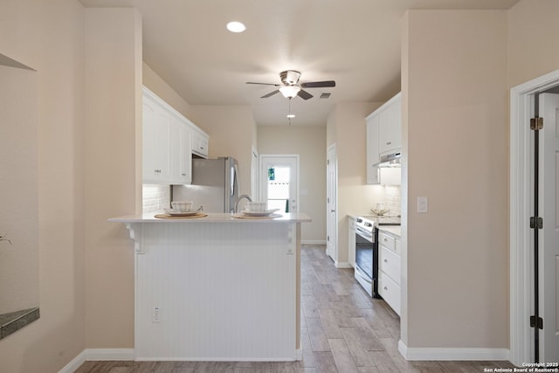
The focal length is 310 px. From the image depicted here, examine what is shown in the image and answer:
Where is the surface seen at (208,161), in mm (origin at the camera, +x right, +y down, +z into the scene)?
(-1009, -359, 4418)

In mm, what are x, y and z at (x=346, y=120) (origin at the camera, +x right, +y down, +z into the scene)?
(1090, -1083, 5082)

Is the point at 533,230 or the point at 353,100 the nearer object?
the point at 533,230

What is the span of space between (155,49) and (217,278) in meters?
2.32

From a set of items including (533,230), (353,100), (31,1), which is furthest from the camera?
(353,100)

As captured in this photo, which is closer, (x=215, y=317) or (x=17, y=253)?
(x=17, y=253)

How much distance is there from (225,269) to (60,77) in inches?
69.3

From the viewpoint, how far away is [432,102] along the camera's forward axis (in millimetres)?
2418

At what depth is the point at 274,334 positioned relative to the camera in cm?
238

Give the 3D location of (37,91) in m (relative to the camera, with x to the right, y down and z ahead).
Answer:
(-1.49, -0.58, 1.91)

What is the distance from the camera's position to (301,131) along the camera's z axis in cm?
723

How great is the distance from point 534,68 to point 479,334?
6.50ft

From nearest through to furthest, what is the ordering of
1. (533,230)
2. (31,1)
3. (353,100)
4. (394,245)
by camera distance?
(31,1) < (533,230) < (394,245) < (353,100)

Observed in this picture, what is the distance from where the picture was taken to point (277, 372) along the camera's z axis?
2217mm

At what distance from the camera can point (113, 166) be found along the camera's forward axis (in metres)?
2.36

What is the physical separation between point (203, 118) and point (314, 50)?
2.81 metres

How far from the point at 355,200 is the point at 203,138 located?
262cm

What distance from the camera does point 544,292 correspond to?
223 cm

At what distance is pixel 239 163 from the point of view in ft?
17.6

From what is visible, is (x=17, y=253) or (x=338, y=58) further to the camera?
(x=338, y=58)

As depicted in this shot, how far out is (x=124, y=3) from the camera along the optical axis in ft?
7.68

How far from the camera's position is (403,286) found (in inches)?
97.0

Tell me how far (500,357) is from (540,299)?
0.55 metres
